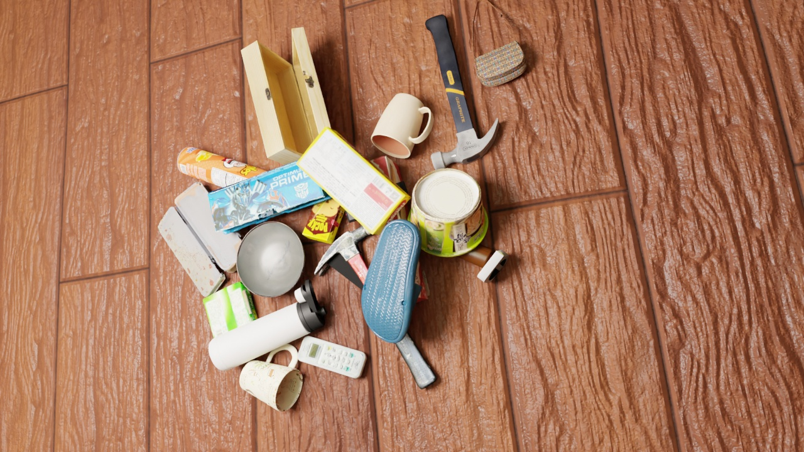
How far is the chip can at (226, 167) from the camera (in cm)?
122.0
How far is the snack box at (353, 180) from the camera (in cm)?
103.5
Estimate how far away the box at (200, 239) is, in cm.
122.1
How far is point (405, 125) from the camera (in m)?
1.058
